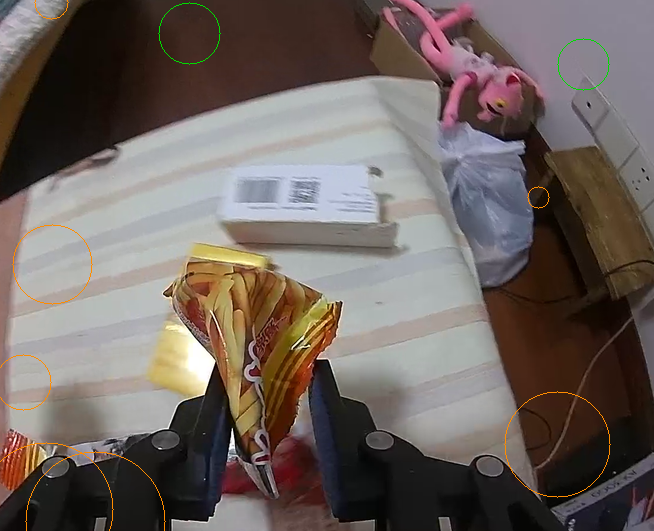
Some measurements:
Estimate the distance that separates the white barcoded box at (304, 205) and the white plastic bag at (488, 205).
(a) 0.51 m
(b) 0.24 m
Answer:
a
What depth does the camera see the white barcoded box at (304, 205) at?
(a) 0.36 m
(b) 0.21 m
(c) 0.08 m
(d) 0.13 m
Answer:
b
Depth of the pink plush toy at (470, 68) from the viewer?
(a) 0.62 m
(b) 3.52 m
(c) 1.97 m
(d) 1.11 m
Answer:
a
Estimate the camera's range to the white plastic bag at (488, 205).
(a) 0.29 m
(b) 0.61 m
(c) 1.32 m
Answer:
b
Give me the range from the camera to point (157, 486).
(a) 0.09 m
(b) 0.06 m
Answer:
b
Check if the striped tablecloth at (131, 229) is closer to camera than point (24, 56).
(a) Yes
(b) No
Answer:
a
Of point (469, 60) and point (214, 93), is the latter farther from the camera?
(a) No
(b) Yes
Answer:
b
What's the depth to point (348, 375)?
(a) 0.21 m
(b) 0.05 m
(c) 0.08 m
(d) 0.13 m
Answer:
a
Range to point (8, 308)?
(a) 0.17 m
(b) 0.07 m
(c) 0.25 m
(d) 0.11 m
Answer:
c
